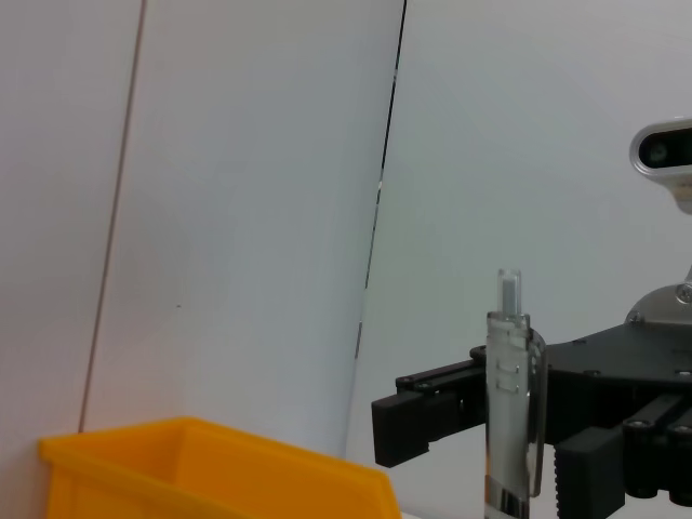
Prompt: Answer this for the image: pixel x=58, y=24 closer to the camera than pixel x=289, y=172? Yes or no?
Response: yes

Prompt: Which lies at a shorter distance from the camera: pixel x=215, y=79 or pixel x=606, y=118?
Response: pixel x=215, y=79

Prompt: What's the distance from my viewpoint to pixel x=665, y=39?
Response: ~68.8 centimetres

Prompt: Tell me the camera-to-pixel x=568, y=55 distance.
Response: ~72.9 centimetres

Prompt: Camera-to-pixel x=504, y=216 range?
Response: ~74.5 centimetres

